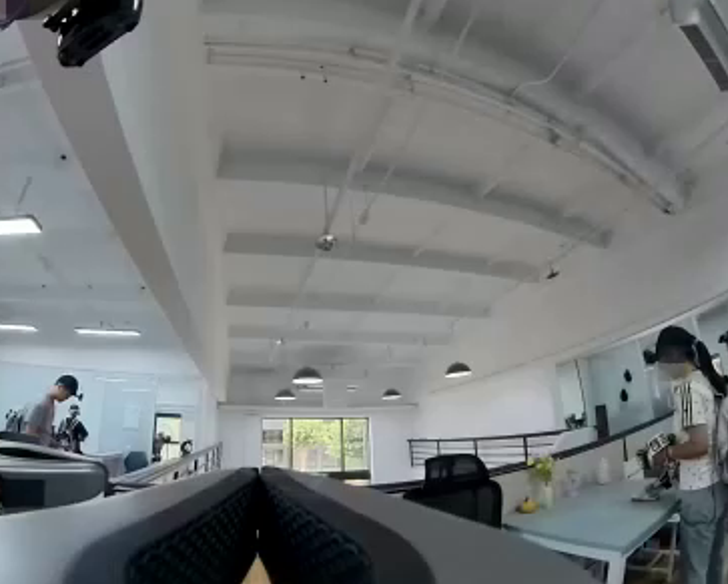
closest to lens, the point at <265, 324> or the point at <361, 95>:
the point at <361, 95>
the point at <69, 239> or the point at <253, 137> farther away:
the point at <69, 239>
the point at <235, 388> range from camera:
6.1 m
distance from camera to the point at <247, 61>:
1.7 m
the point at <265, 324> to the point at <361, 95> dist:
4.8 m
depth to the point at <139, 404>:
4.4 m
